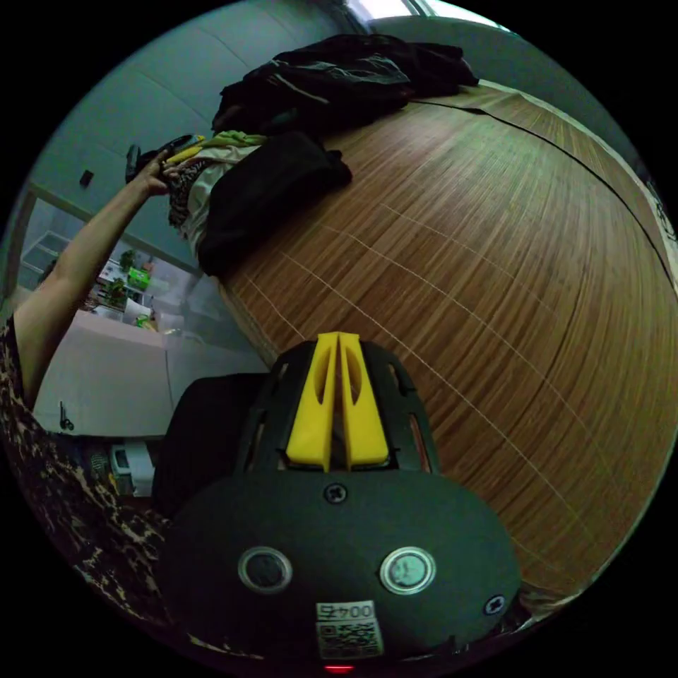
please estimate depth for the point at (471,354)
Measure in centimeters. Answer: 16.7
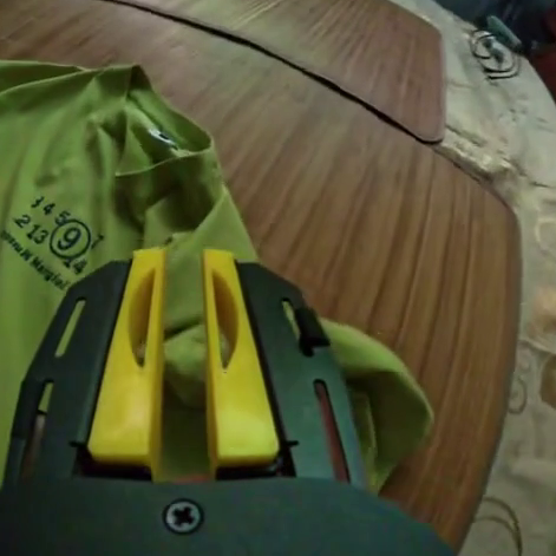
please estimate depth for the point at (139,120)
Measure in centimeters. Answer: 29.5
